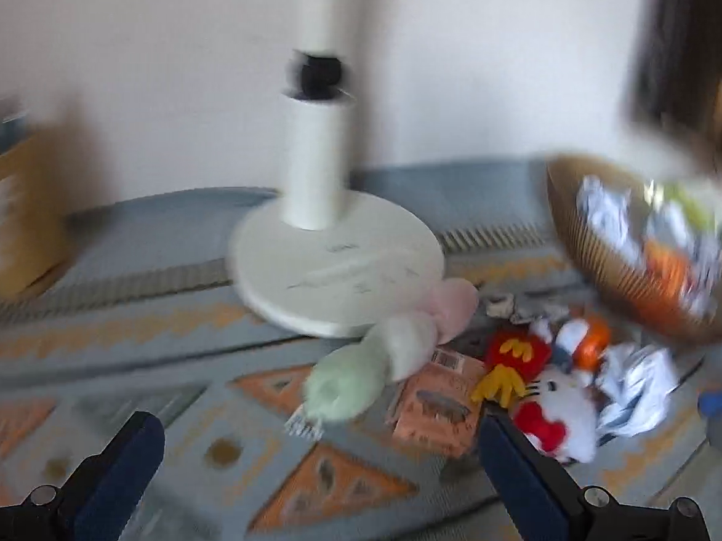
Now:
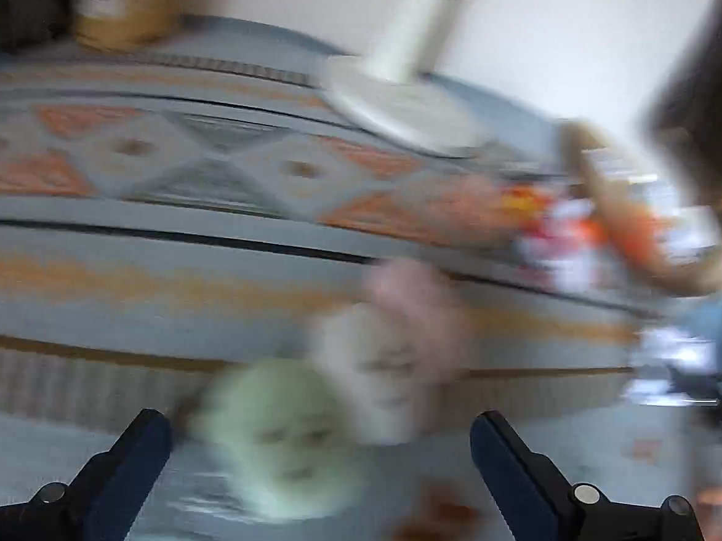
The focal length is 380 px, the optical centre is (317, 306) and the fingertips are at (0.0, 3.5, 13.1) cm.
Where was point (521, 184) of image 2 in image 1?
[510, 329]
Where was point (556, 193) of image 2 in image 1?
[553, 321]
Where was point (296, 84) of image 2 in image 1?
[212, 285]
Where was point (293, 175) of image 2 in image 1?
[218, 466]
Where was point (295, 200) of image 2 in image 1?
[224, 510]
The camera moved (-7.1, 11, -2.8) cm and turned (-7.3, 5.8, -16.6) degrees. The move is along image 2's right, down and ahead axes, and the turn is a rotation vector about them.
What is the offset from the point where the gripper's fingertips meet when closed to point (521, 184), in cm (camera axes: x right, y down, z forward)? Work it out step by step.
In image 1: (510, 329)
Lens distortion: too large to triangulate
Depth ≈ 24.5 cm
Right of the camera ≈ 15.4 cm
Down from the camera ≈ -9.2 cm
From the fingertips = (right, down, depth) - fingertips = (15.4, -9.2, 24.5) - (0.0, 3.5, 13.1) = (15.4, -12.7, 11.4) cm
Between the fingers? no
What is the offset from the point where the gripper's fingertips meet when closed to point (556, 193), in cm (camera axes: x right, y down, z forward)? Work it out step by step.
In image 1: (553, 321)
Lens distortion: too large to triangulate
Depth ≈ 24.5 cm
Right of the camera ≈ 18.8 cm
Down from the camera ≈ -8.9 cm
From the fingertips = (right, down, depth) - fingertips = (18.8, -8.9, 24.5) - (0.0, 3.5, 13.1) = (18.8, -12.4, 11.4) cm
Between the fingers? no
